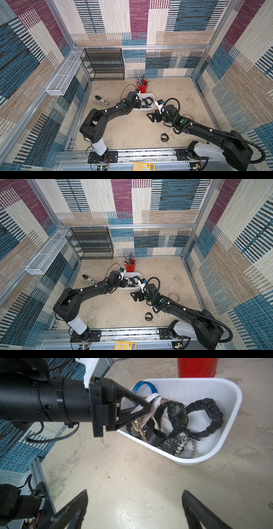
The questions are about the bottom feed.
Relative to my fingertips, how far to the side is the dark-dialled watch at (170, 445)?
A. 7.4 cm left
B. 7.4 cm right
B
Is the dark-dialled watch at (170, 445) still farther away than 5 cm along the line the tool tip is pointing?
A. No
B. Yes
B
